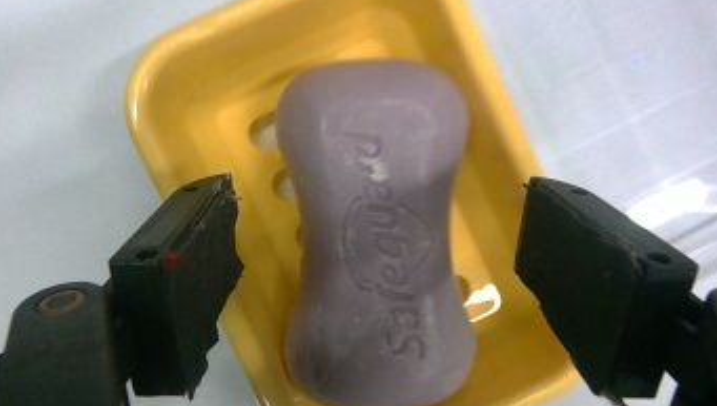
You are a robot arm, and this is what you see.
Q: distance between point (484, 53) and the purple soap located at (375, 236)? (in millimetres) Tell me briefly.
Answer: They're about 55 mm apart.
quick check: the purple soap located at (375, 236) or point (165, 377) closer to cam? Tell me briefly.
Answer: Point (165, 377) is closer to the camera.
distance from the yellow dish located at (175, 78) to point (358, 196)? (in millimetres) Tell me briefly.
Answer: ~58 mm
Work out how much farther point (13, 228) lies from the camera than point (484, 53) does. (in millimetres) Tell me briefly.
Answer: 26 mm.
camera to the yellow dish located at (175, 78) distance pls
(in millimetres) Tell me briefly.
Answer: 117 mm or so.
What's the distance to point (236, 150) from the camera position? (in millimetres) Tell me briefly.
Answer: 138 mm, roughly.
